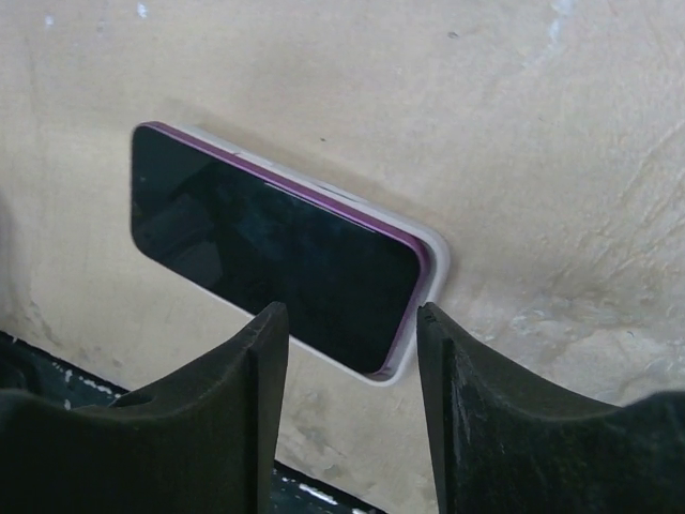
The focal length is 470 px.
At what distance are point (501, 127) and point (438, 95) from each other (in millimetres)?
26

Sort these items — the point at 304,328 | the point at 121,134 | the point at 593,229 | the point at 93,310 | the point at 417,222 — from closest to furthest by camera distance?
the point at 593,229
the point at 417,222
the point at 304,328
the point at 121,134
the point at 93,310

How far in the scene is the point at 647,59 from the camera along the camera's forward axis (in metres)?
0.139

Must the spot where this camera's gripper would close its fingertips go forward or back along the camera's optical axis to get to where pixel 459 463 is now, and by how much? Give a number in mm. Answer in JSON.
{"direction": "back", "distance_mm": 63}

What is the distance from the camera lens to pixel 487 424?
0.069 metres

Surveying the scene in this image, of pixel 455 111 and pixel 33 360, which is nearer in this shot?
pixel 455 111

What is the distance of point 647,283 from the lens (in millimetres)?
154

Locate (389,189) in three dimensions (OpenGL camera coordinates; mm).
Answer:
(19, 28, -190)

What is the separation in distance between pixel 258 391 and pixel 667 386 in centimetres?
14.7

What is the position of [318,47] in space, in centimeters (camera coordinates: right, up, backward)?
(-1.0, 8.4, -18.8)

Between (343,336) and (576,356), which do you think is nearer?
(576,356)

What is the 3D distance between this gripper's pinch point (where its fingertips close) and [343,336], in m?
0.056

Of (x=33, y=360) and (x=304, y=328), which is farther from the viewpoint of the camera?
(x=33, y=360)

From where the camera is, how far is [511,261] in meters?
0.174

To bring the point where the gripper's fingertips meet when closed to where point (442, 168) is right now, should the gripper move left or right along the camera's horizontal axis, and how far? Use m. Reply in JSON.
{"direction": "right", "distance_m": 0.035}

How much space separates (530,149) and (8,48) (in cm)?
29.9

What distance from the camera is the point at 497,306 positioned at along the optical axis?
0.181m

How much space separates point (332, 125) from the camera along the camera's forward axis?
19.4cm

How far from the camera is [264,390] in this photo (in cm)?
10.9

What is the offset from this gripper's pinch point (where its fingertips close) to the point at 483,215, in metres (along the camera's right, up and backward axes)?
(0.050, 0.033, -0.025)

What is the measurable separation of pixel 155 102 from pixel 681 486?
0.829 feet

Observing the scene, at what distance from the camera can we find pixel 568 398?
0.073 metres

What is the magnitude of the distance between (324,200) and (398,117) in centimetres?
4.3

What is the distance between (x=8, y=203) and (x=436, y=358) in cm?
33.5

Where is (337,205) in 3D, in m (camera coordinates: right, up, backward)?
(-0.002, 0.020, -0.184)

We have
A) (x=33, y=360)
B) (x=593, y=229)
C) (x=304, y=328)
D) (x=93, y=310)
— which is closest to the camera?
(x=593, y=229)

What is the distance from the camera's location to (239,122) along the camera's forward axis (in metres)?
0.215
